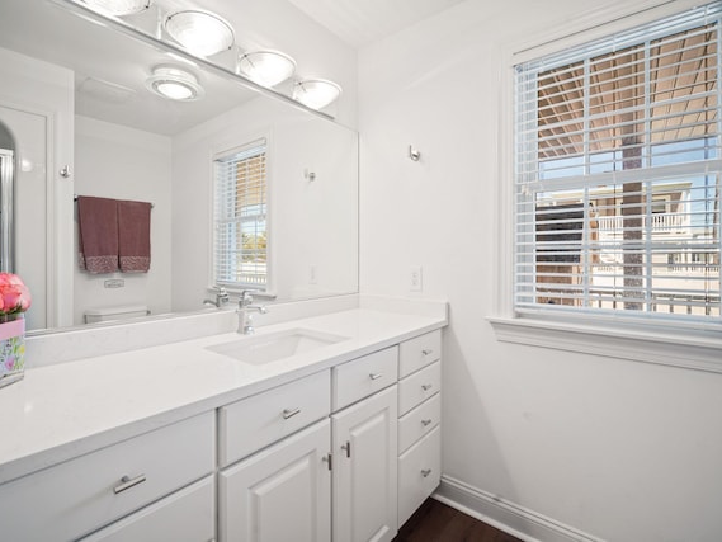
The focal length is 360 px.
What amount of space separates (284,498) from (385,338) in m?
0.63

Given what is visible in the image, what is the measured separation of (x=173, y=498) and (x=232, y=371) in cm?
32

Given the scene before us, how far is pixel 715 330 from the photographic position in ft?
4.06

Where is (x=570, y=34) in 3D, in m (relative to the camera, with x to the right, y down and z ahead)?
(0.86, -0.97, 1.48)

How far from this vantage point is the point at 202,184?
4.74 feet

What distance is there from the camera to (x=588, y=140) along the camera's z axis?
1499 millimetres

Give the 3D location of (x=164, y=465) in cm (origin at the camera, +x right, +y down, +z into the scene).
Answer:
(-43, 42, 77)

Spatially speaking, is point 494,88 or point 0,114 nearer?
point 0,114

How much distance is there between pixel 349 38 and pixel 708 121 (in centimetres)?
174

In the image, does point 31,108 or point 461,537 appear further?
point 461,537

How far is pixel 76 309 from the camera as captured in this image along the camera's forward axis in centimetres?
114

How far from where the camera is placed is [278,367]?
3.43ft

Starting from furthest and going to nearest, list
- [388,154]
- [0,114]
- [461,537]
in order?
[388,154], [461,537], [0,114]

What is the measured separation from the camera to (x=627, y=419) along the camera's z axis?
1396 mm

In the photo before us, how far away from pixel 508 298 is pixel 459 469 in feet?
2.92

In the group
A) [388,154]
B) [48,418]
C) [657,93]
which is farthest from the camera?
[388,154]

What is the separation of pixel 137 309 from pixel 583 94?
6.47 ft

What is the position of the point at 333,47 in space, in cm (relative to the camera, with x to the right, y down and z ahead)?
(-16, -127, 205)

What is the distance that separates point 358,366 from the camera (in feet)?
4.20

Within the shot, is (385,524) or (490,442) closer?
(385,524)

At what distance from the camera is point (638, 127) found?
1.40 meters

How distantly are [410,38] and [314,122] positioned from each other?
696mm

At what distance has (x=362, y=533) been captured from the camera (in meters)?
1.29
